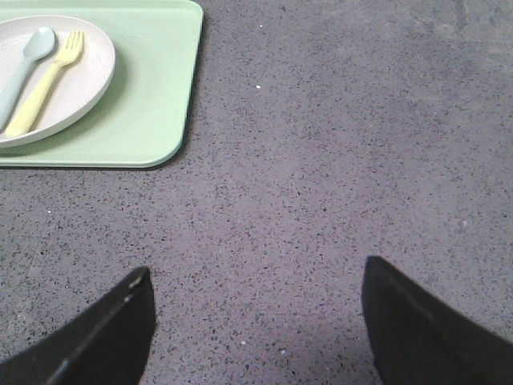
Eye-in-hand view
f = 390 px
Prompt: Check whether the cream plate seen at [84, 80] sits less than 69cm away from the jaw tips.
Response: yes

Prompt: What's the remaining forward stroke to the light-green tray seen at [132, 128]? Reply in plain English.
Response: About 28.7cm along the axis.

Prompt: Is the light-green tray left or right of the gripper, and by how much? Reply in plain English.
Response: 12.5cm to the left, roughly.

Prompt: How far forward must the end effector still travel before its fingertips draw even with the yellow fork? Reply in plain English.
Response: 37.5cm in the pointing direction.

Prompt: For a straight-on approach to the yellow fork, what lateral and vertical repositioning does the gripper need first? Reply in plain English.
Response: Correction is 21.7cm to the left and 4.8cm up.

